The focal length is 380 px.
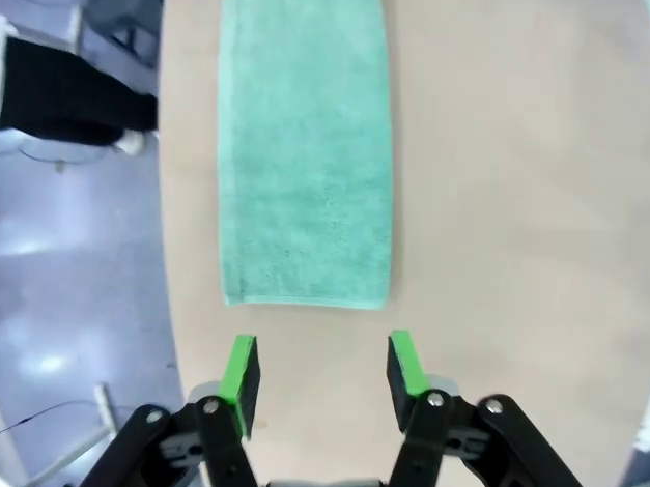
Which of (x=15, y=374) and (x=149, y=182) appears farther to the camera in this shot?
(x=15, y=374)

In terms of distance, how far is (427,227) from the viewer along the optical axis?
0.350 m

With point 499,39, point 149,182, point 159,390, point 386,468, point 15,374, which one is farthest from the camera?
point 15,374

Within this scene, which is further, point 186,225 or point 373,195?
point 186,225

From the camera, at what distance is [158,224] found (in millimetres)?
1418

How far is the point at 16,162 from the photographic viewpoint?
1.589 metres

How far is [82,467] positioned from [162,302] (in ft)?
5.045

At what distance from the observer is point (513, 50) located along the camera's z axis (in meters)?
0.308

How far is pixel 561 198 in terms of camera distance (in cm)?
31.8

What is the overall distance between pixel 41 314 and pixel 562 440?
229.9cm

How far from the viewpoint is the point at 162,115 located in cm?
39.3

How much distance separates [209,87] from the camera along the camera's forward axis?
14.79 inches

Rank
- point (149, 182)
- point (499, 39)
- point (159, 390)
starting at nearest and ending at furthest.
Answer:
point (499, 39)
point (149, 182)
point (159, 390)

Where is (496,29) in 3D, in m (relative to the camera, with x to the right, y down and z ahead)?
(0.172, -0.216, 0.309)

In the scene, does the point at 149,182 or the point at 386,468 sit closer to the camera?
the point at 386,468

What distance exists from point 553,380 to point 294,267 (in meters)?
0.307

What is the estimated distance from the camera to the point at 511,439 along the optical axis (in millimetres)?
82

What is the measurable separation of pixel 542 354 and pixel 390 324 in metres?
0.170

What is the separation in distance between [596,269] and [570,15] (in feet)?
0.903

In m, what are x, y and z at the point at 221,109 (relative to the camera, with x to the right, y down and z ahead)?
(-0.111, -0.144, 0.376)

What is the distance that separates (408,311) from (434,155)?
0.153m

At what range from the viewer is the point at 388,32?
0.332 meters

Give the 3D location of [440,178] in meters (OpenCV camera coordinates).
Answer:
(0.109, -0.062, 0.342)
